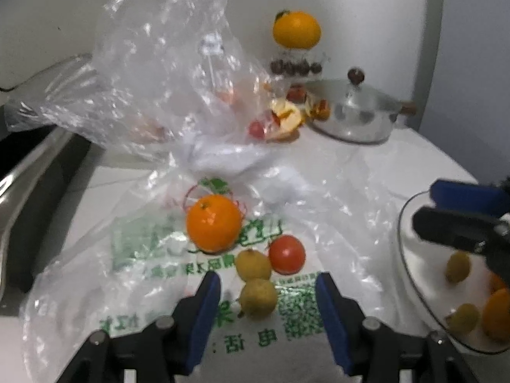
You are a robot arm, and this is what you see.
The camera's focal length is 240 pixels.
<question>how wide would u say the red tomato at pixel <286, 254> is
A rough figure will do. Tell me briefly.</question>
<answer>The red tomato at pixel <286, 254>: about 3 centimeters.</answer>
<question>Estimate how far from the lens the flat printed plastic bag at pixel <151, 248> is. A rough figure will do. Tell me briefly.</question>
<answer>I'd say 19 centimeters.</answer>
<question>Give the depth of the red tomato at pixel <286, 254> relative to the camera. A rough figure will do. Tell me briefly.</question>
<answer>17 centimeters.</answer>
